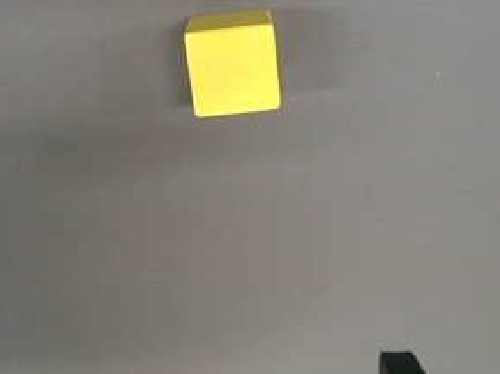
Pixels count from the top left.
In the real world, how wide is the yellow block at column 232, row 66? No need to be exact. It measures about 5 centimetres.
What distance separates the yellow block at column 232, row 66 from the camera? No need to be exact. I'd say 38 centimetres.
